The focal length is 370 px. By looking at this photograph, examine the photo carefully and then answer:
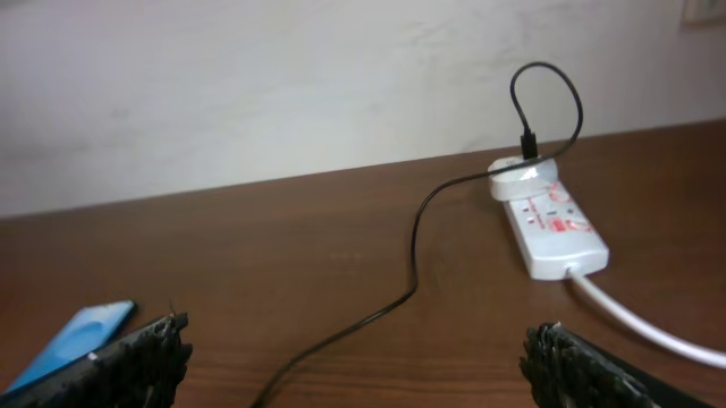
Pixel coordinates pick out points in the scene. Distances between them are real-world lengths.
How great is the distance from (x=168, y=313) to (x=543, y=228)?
1.328 feet

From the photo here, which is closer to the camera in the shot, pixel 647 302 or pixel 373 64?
pixel 647 302

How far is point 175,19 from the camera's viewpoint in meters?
0.573

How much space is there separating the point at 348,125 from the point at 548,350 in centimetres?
55.8

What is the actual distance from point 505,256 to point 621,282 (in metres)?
0.097

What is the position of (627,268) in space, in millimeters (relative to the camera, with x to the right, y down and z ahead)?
(237, 57, 322)

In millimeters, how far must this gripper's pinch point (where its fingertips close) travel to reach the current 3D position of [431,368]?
212

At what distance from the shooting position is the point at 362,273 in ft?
1.295

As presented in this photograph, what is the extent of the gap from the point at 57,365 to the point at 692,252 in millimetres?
607

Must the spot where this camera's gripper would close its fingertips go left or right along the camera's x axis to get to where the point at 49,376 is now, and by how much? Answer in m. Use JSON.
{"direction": "left", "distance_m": 0.053}

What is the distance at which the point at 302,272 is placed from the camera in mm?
420

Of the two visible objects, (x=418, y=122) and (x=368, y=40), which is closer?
(x=368, y=40)

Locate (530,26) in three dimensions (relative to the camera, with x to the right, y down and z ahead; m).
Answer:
(0.237, -0.246, 0.507)

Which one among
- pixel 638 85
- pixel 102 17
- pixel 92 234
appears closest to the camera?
pixel 638 85

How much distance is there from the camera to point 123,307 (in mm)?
419

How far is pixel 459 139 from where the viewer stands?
603mm

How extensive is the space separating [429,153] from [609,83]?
0.277 m

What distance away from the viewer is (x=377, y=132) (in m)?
0.616

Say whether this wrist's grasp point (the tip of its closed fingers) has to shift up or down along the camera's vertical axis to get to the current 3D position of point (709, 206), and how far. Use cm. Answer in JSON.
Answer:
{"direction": "up", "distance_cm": 3.1}

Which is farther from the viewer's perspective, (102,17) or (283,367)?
(102,17)

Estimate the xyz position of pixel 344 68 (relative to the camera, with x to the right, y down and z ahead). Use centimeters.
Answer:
(-2.4, -21.0, 57.3)

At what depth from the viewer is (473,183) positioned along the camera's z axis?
51.7cm

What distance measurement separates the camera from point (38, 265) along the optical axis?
588 mm

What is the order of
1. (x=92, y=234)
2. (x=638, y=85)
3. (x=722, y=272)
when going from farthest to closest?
(x=92, y=234)
(x=638, y=85)
(x=722, y=272)

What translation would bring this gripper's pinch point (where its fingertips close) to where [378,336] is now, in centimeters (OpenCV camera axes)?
(1.6, 8.0, 22.2)

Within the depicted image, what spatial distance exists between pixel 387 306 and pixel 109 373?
0.290 metres

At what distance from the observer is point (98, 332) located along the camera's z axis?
1.278 feet
